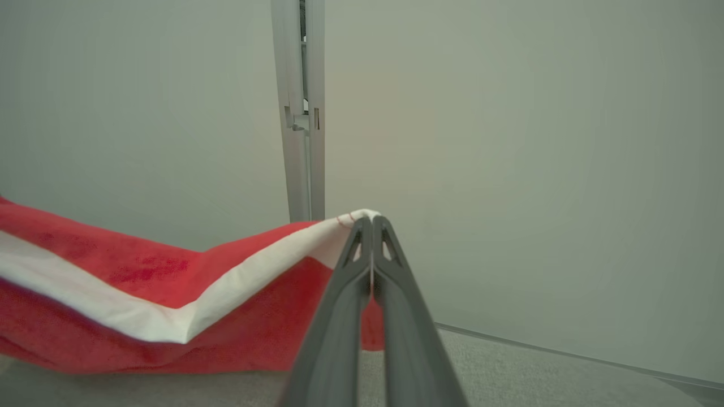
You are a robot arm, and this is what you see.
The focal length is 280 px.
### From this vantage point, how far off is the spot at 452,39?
37.9 centimetres

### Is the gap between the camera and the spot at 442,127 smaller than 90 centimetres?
yes

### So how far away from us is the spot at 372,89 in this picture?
42.9 centimetres

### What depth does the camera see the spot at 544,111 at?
39.1 centimetres

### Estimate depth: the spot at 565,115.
38.7 centimetres

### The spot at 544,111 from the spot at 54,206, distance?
111.3 centimetres

